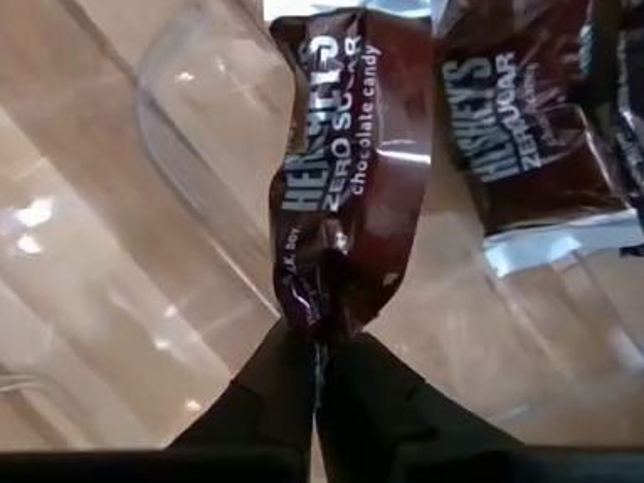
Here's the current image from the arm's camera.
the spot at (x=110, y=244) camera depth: 17cm
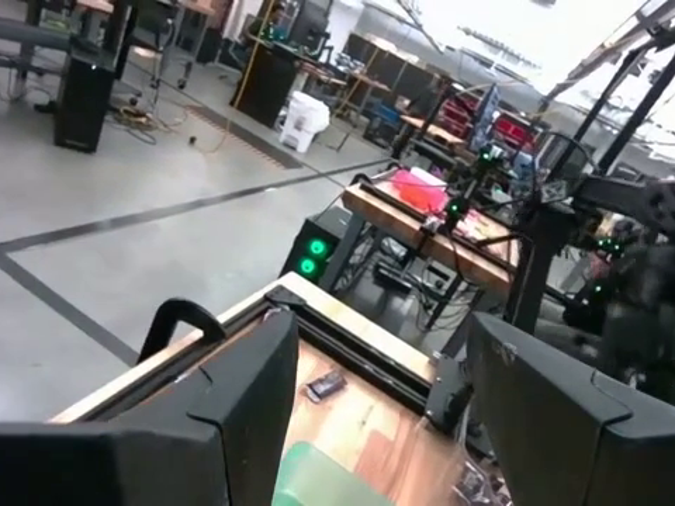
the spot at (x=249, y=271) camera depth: 268cm
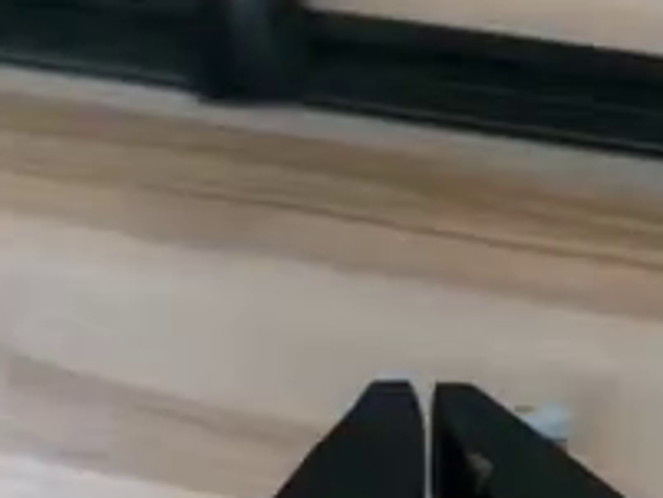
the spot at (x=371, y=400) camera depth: 10cm
